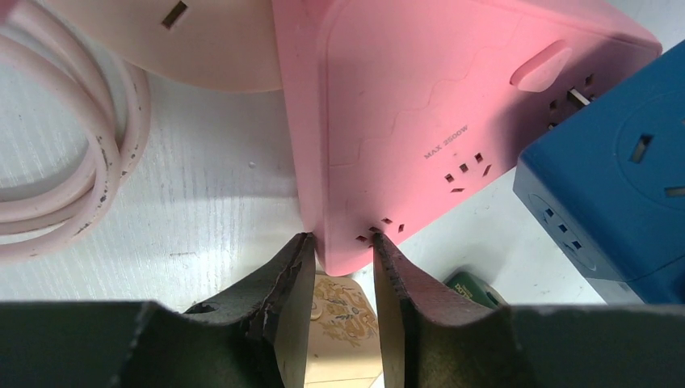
If the aim is to nudge the plug near (200, 42) so it ends up further from the blue cube socket near (600, 181), should the gripper contact the plug near (200, 42) on its right or left side from the camera's perspective?
right

A tray lid slides in from the camera's right side. Which is hidden first: the blue cube socket near (600, 181) or the plug near (200, 42)?
the blue cube socket

